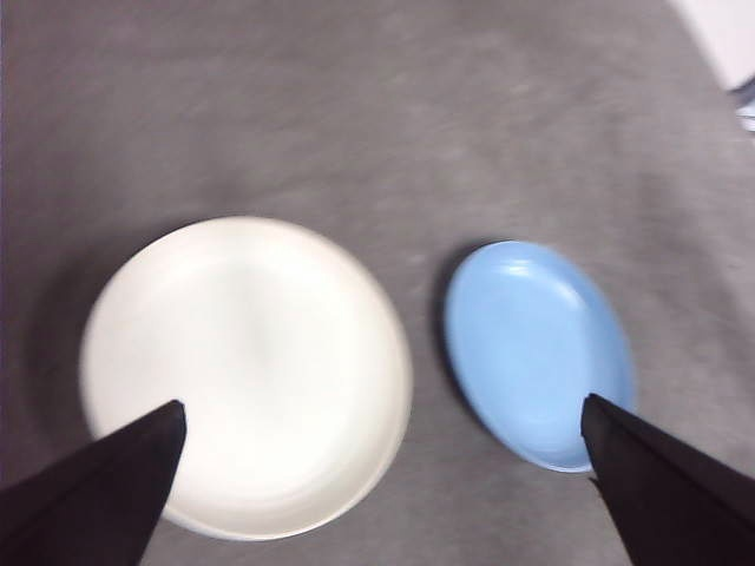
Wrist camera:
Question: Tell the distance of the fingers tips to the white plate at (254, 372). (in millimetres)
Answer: 253 mm

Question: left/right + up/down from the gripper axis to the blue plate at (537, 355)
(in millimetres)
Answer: right by 133 mm, then down by 155 mm

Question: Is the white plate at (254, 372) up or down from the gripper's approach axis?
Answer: down

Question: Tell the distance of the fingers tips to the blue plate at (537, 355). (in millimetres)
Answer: 378 mm

